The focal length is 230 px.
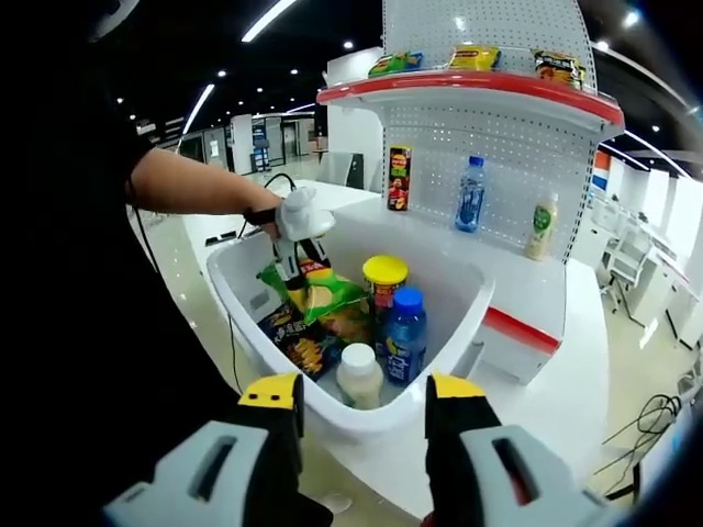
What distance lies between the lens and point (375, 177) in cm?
217.4

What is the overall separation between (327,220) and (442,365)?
0.248m

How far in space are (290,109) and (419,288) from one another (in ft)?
24.020

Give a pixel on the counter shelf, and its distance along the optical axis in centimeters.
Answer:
(483, 88), 25.2 centimeters

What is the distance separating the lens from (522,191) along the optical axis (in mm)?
502

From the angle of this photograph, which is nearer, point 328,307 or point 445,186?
point 328,307

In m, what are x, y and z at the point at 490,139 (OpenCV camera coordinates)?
(0.360, -0.348, 0.509)

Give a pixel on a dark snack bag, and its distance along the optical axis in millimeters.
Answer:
(296,347), 393 millimeters

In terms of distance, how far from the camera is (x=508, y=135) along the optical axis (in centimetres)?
46.6

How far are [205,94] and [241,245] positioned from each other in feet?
17.285

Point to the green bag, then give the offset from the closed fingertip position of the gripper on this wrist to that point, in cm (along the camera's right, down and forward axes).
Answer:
[319, 295], offset (-7.7, -0.6, 22.4)

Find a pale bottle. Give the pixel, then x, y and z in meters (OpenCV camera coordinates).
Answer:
[538,227], at (0.422, -0.087, 0.431)

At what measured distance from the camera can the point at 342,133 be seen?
311.6cm

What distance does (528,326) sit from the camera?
28.9 centimetres

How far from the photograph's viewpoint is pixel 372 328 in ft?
1.370

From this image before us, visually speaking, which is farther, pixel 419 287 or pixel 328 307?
pixel 419 287

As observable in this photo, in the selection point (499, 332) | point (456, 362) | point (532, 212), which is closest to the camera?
point (456, 362)

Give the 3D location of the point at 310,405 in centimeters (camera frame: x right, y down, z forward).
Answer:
(-4.1, 11.3, 15.7)

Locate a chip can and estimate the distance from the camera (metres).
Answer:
(399, 178), 0.660 metres

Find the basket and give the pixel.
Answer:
(456, 318)

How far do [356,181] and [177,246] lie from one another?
9.655 feet

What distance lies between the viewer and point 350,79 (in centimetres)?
255.8

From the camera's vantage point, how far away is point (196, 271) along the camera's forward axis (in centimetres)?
215.8
